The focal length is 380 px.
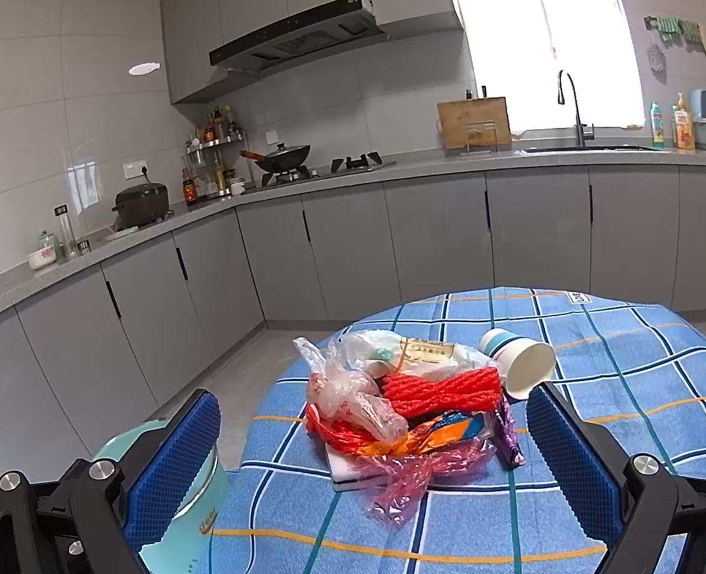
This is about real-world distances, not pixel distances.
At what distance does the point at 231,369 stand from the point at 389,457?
168.3cm

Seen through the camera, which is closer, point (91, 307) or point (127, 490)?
point (127, 490)

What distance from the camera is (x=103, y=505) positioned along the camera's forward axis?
55mm

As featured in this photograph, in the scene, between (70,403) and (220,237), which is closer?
(70,403)

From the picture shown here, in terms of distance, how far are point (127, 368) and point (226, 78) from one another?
5.395ft

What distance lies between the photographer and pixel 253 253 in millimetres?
1957

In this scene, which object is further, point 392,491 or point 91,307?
point 91,307

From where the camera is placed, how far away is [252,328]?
2018 mm

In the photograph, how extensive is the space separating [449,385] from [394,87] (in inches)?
77.53

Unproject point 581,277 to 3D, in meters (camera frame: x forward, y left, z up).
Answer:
(1.375, -0.951, 0.037)

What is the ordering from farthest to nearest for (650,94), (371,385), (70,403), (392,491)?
1. (650,94)
2. (70,403)
3. (371,385)
4. (392,491)

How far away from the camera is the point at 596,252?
51.60 inches

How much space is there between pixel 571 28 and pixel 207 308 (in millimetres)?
2410

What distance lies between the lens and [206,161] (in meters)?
2.285

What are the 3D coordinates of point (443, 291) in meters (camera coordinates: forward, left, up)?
(1.654, -0.400, -0.019)

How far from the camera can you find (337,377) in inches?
13.29

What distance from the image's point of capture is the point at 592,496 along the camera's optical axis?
2.49 inches

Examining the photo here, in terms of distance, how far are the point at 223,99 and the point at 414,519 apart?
267.3cm

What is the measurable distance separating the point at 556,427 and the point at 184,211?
1.968 metres

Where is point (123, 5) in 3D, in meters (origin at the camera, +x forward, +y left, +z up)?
(1.508, 1.443, 1.716)

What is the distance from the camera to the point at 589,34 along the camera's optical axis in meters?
1.402

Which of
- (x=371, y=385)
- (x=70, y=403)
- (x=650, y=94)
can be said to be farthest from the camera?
(x=650, y=94)

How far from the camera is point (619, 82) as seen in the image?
4.681 feet
